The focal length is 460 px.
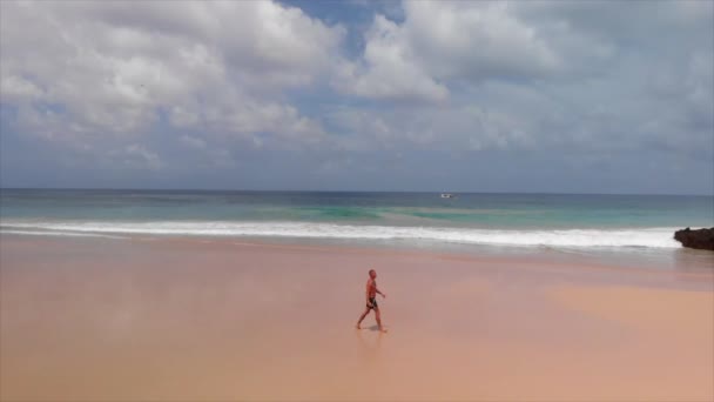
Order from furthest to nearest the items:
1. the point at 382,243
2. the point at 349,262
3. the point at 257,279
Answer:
the point at 382,243 > the point at 349,262 > the point at 257,279

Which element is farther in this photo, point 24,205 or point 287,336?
point 24,205

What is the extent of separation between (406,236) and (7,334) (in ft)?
64.9

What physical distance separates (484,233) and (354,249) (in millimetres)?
11352

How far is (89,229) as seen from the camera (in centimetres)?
2816

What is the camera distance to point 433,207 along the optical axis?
230ft

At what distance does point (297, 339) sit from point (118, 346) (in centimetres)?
295

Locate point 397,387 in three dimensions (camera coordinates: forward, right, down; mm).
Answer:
(6438, 568, 2609)

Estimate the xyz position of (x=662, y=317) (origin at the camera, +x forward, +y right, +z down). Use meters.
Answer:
(9.84, 6.55, 2.50)

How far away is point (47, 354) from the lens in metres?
7.22

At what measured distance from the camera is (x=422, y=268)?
591 inches

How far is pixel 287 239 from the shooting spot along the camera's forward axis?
936 inches

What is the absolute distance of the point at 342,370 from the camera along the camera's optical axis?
688cm

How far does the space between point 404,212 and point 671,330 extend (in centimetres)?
4695

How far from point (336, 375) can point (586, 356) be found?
4.21 meters

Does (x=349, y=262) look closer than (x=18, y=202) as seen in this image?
Yes

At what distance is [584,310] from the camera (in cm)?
1029

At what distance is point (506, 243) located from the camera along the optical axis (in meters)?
23.3

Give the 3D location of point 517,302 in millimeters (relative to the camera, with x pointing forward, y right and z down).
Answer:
(10891, 3800, 2408)

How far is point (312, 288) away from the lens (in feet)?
38.9

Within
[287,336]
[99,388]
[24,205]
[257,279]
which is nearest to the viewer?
[99,388]

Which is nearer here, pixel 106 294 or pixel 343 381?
pixel 343 381

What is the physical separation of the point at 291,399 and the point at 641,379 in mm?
5160
